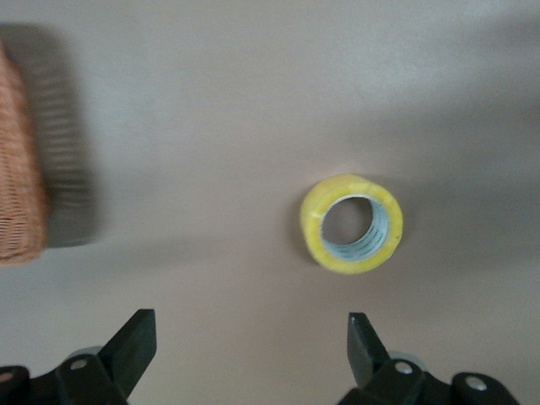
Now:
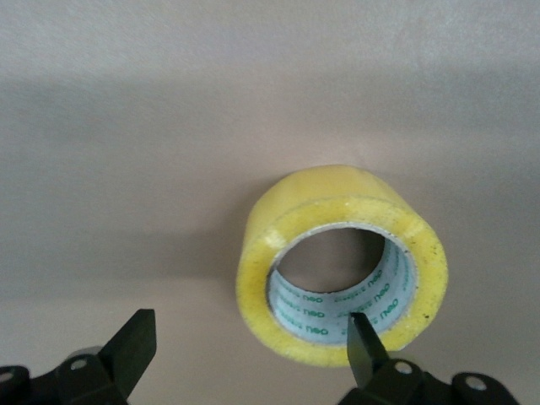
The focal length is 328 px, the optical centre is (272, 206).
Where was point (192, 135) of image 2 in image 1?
[272, 168]
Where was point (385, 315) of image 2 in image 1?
[378, 242]
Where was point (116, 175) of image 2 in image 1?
[235, 193]
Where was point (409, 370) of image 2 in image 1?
on the gripper
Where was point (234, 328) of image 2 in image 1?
[299, 273]
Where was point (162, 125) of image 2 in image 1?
[257, 165]
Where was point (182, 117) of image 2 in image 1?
[267, 160]
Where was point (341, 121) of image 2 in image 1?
[341, 152]
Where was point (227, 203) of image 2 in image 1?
[290, 200]
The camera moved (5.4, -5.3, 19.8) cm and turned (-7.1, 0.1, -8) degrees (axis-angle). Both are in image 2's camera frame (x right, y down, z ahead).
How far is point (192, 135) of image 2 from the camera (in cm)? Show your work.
In image 1: (272, 168)
Lens distortion: small
Corrected for the turn = (272, 168) rotated by (7.1, -0.1, 8) degrees = (280, 126)
Shift in x = 280 − 192 = 88 px
Pixels from centre = 280 − 272 = 8 px
Depth = (focal length × move right − pixels from centre × move ahead) ÷ shift = (328 × 5.4 − 8 × 19.8) ÷ 88 = (1771.2 − 158.4) ÷ 88 = 1612.8 ÷ 88 = 18.3 cm
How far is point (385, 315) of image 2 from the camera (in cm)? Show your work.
In image 1: (378, 242)
Lens distortion: small
Corrected for the turn = (378, 242) rotated by (7.1, -0.1, 8) degrees = (373, 216)
Shift in y = 216 − 315 = -99 px
Pixels from centre = 216 − 206 = 10 px
Depth = (focal length × move down − pixels from centre × move ahead) ÷ shift = (328 × (-5.3) − 10 × 19.8) ÷ (-99) = (-1738.4 − 198) ÷ (-99) = -1936.4 ÷ (-99) = 19.6 cm
